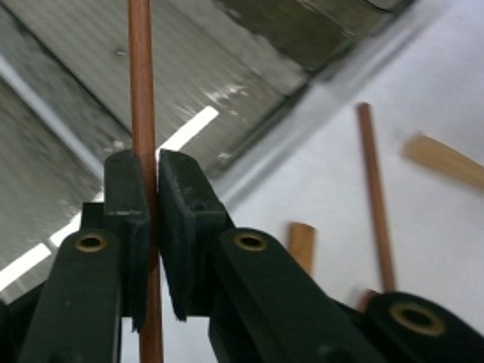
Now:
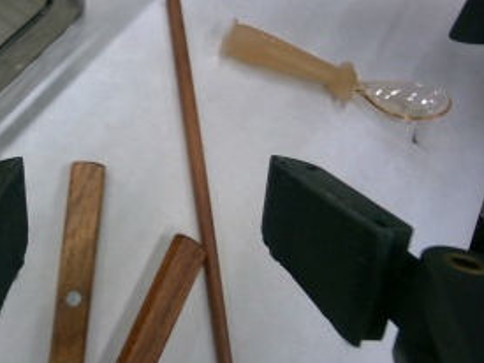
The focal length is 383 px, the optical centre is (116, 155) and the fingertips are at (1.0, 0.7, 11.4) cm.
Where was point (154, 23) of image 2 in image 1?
[347, 123]
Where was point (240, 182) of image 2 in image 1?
[415, 260]
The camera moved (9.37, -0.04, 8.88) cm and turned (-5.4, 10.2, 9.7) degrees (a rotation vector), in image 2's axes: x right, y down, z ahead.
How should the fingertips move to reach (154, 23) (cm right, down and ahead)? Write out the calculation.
Match in image 1: (347, 123)
Lens distortion: small
Corrected for the turn = (347, 123) rotated by (5.4, -10.2, -9.7) degrees = (255, 60)
Disparity in x = 255 - 154 = 101 px
Pixels from centre = 255 - 116 = 139 px
Depth = (focal length × move right - pixels from centre × move ahead) / disparity = (383 × 9.37 - 139 × 8.88) / 101 = (3588.71 - 1234.32) / 101 = 2354.39 / 101 = 23.3 cm
Right of the camera = (x - centre x) × depth / focal length = (154 - 116) × 23.3 / 383 = 2.3 cm
Down from the camera = (y - centre y) × depth / focal length = (23 - 155) × 23.3 / 383 = -8.0 cm
Offset = (right, down, depth) - fingertips = (2.3, -8.0, 23.3) - (1.0, 0.7, 11.4) = (1.3, -8.7, 11.9) cm
Between the fingers? no
